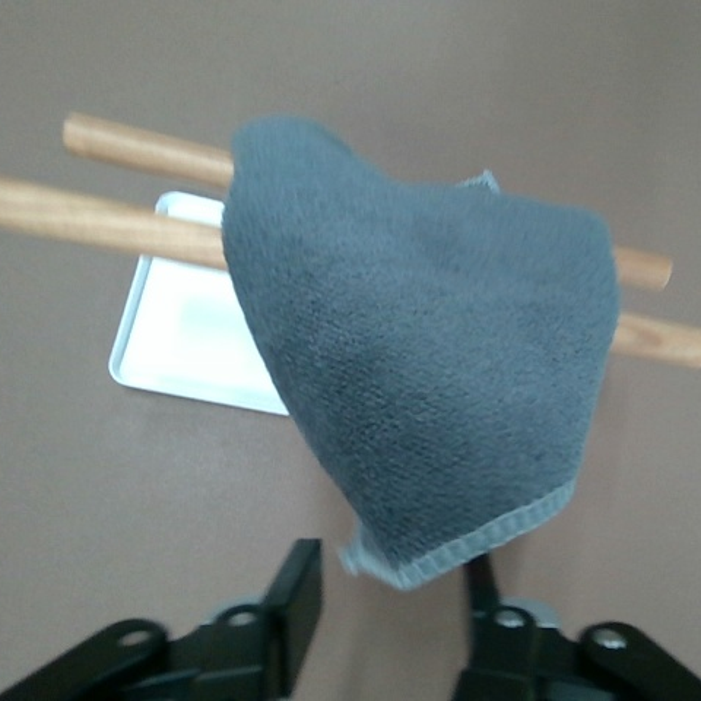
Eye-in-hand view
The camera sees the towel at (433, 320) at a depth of 135 mm.
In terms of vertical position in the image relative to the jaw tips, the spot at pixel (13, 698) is further down.
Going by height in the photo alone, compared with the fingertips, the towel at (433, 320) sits higher.
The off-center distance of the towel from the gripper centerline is 12 mm right.
